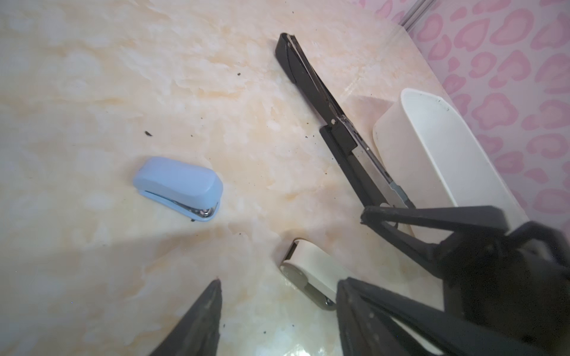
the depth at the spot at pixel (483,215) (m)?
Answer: ~0.124 metres
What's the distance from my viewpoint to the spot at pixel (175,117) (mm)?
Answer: ~192 millimetres
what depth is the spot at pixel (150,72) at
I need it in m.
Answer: ~0.200 metres
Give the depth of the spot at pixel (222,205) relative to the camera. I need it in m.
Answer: ~0.177 metres
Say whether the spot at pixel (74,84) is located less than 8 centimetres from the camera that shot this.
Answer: no
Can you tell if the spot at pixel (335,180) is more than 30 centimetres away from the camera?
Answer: no
